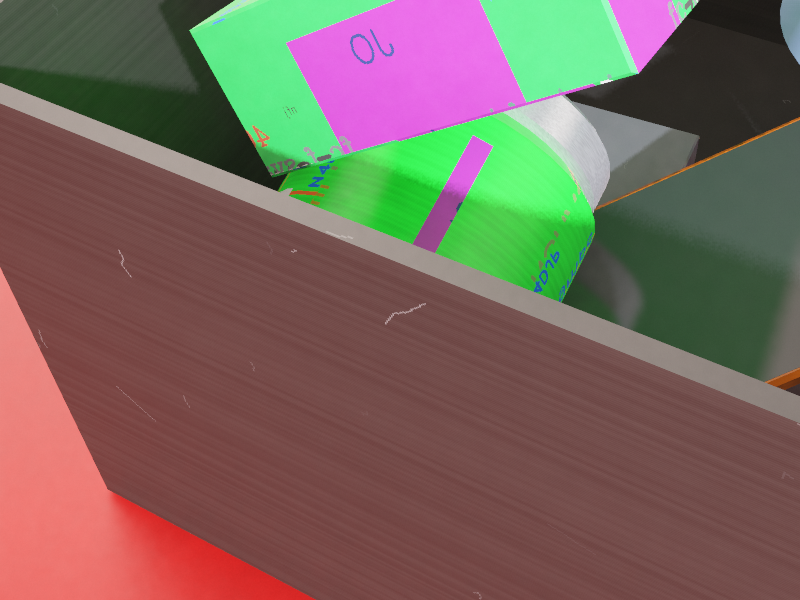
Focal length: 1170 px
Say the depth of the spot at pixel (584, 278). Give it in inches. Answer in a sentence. From where the picture was taken, the spot at pixel (584, 278) is about 14.1 inches away.
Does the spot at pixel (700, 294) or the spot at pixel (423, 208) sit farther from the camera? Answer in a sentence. Out of the spot at pixel (700, 294) and the spot at pixel (423, 208), the one further from the camera is the spot at pixel (700, 294).
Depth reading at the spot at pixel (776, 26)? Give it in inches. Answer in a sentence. The estimated depth of the spot at pixel (776, 26) from the camera is 18.7 inches.
